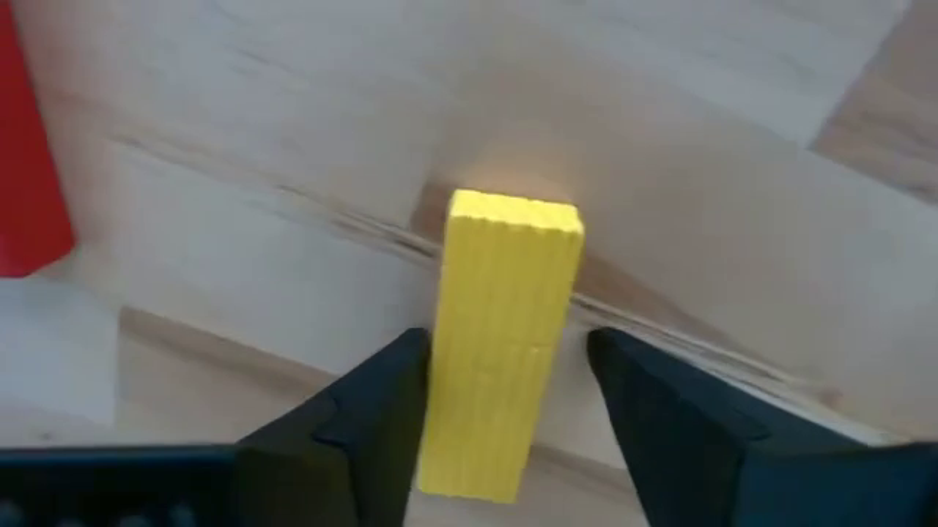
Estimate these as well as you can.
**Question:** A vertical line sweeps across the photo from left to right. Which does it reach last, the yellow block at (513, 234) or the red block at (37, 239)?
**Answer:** the yellow block

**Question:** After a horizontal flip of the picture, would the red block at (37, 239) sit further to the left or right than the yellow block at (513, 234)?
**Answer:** right

